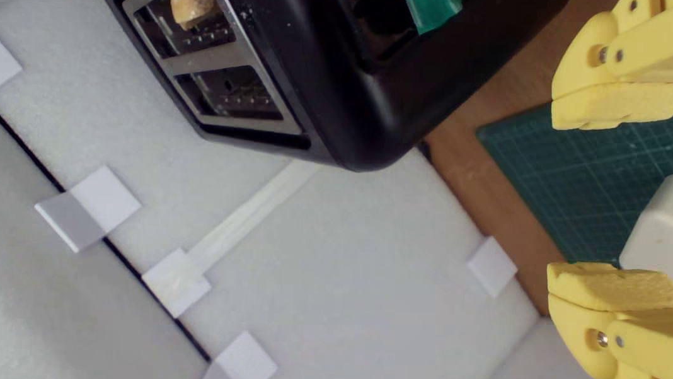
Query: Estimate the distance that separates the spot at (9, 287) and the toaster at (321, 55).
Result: 42.8 cm
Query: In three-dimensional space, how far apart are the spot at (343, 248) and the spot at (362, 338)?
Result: 13.7 cm
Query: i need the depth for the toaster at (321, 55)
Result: 31.9 cm
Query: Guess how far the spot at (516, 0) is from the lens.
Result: 37.9 cm
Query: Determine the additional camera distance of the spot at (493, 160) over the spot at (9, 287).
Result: 18.8 cm
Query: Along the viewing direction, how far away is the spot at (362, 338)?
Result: 70.5 cm
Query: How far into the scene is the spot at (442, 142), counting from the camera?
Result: 72.6 cm
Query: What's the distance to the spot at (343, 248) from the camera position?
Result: 71.7 cm
